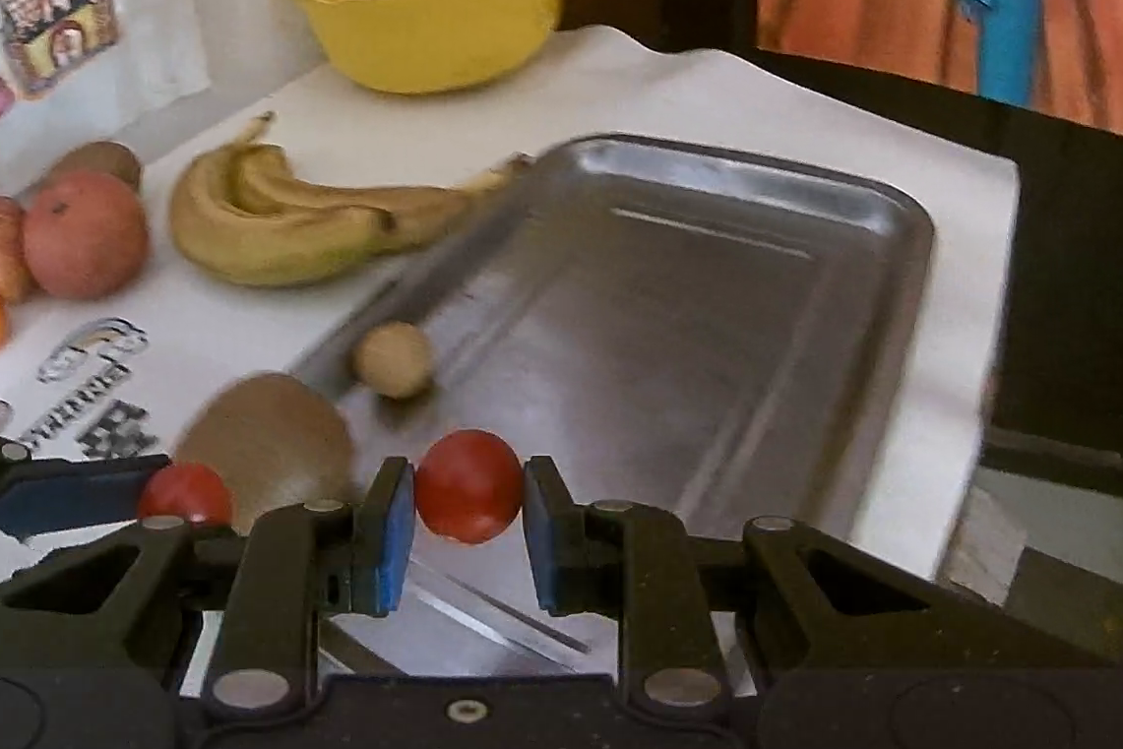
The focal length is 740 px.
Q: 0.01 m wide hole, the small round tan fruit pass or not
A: no
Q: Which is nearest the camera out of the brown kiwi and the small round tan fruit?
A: the brown kiwi
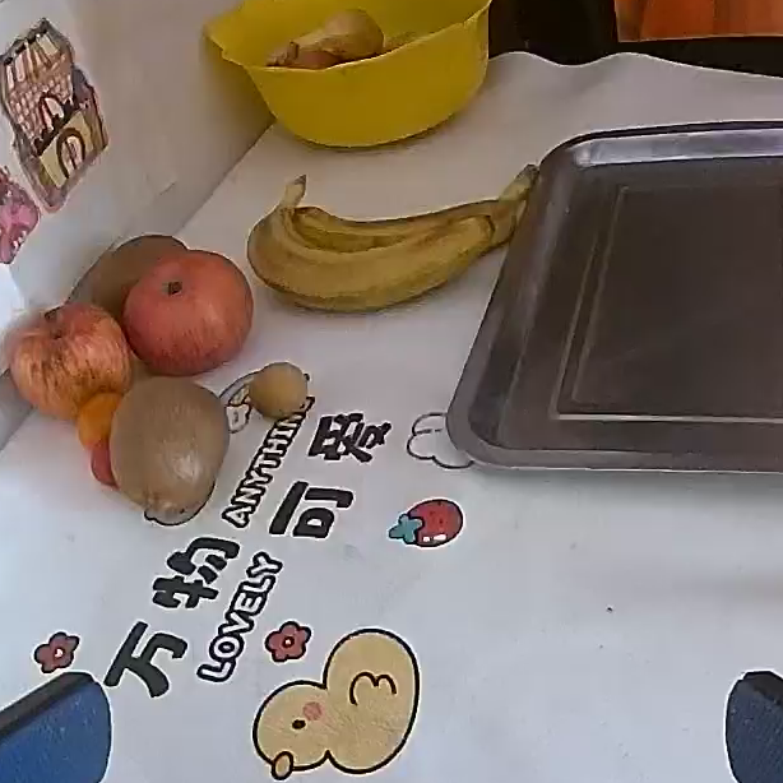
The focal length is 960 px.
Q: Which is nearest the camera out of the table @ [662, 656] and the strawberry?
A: the table
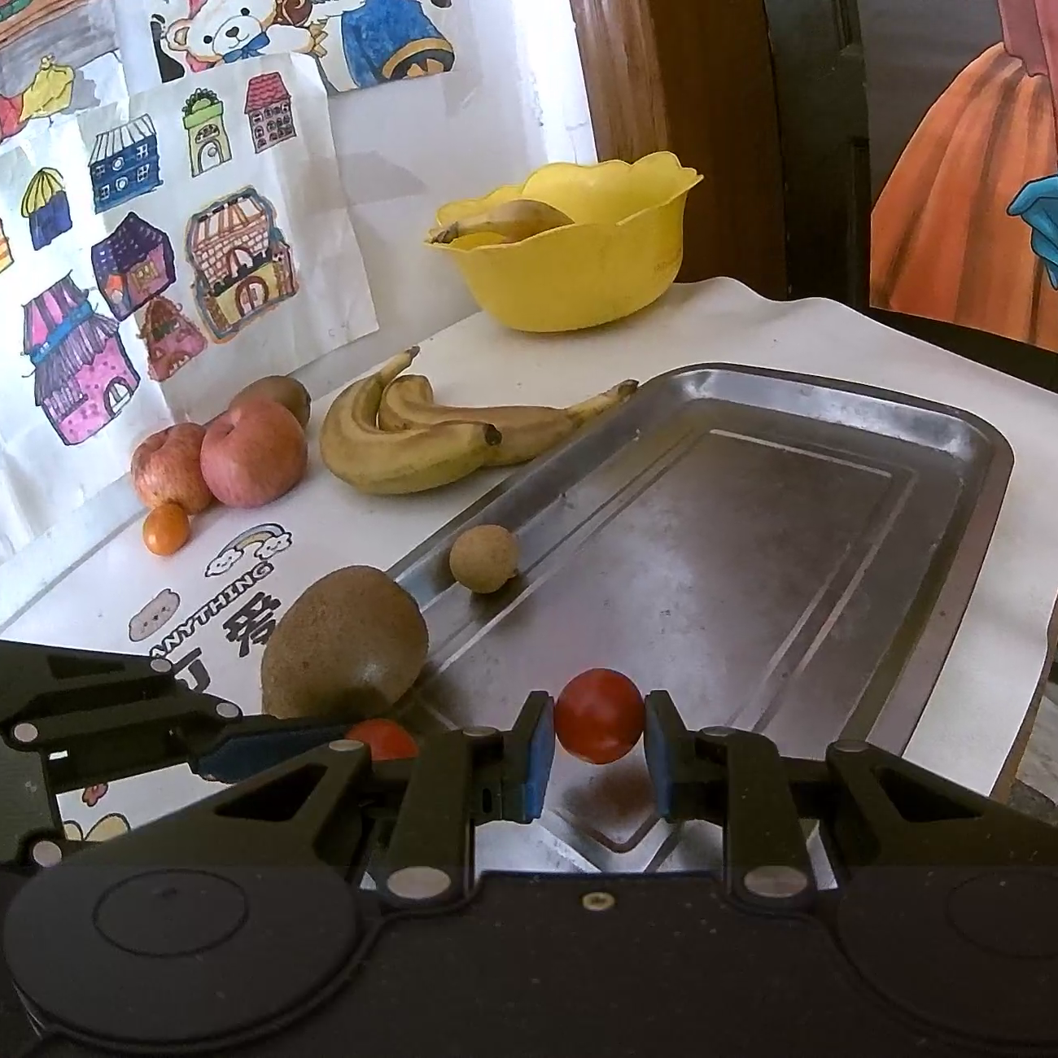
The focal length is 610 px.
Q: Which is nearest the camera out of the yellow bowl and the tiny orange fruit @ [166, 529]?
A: the tiny orange fruit
